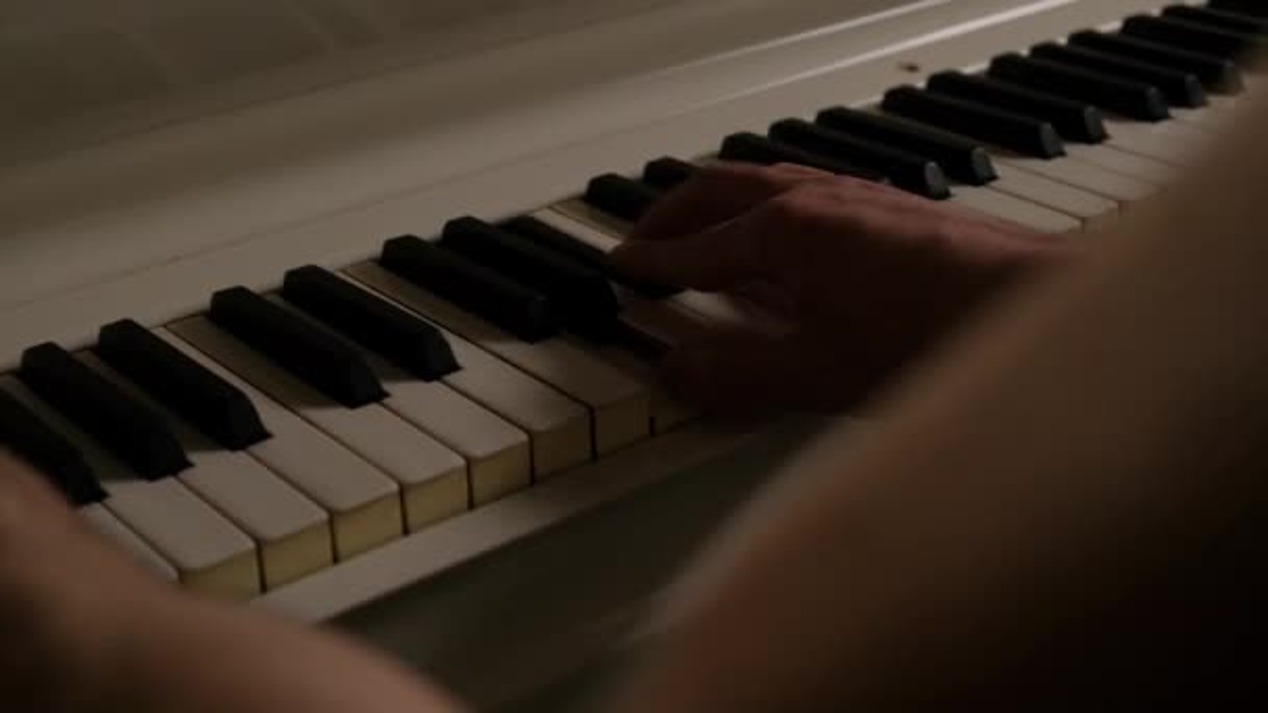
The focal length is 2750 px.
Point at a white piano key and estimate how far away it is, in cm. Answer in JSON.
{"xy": [539, 363], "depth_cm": 89.5}
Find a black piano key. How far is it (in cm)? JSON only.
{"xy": [866, 157], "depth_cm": 106.1}
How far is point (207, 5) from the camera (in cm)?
95.1
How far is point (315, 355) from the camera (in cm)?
88.2
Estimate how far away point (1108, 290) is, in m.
0.55
